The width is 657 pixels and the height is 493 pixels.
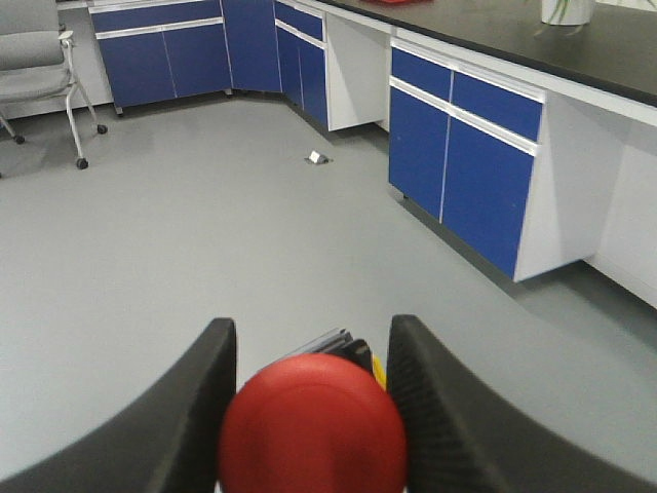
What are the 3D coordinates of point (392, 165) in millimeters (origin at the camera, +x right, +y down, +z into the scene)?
(313, -243, 2142)

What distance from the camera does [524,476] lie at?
2.41 inches

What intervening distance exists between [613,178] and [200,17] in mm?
2632

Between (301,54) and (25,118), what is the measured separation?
1976 millimetres

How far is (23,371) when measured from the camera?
1.494m

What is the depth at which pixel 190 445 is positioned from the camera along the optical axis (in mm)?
77

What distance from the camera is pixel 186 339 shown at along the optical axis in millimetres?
1561

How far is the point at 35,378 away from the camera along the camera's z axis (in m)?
1.467

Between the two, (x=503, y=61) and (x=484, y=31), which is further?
(x=484, y=31)

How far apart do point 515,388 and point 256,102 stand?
265.6 cm

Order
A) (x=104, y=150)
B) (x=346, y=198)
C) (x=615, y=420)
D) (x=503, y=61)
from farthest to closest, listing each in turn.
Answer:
(x=104, y=150) > (x=346, y=198) > (x=503, y=61) > (x=615, y=420)

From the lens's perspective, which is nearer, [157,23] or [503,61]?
[503,61]

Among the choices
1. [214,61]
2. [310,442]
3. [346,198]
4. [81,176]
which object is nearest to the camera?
[310,442]

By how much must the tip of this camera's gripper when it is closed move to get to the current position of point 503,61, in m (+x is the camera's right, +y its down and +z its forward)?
(0.494, -0.464, 1.247)

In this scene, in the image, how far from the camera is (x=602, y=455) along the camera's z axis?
3.835 feet

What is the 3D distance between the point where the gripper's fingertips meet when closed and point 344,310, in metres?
1.537

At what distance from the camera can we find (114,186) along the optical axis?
2493 millimetres

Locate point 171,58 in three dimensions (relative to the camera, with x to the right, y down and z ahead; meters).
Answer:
(-0.943, -1.064, 3.285)

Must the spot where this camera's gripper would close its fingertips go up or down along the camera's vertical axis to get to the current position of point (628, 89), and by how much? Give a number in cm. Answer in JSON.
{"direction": "up", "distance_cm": 30.2}

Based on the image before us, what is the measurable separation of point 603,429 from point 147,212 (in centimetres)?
185.4

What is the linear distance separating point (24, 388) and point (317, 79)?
6.508 feet

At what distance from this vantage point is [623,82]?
107.1cm

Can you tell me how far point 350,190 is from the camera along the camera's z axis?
2.331m

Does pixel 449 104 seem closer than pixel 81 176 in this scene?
Yes

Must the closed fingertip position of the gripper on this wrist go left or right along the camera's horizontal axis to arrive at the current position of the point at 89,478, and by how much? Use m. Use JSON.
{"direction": "left", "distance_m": 0.028}

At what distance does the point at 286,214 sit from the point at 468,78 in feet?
3.120

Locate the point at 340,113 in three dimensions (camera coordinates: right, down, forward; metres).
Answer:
(0.119, -0.597, 2.759)
